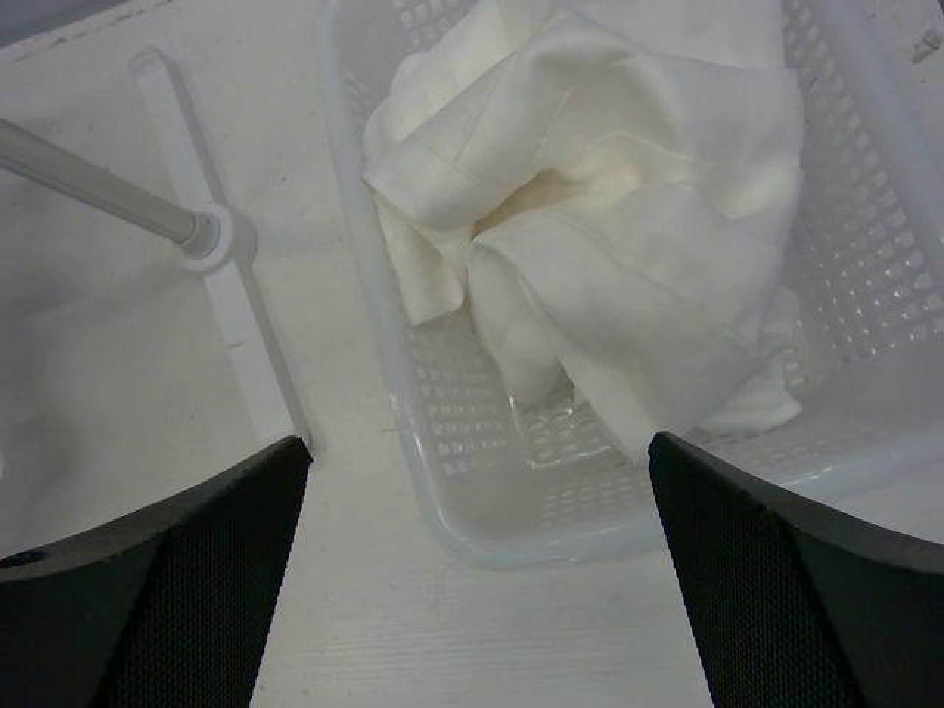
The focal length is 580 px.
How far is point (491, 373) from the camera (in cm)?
36.6
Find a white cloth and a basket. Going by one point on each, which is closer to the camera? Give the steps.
White cloth: pixel (611, 143), depth ≈ 28.6 cm
Basket: pixel (519, 487), depth ≈ 33.8 cm
Depths: 28.6 < 33.8
Closer to the camera: white cloth
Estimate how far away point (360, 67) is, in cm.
34.3
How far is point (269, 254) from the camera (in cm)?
44.2
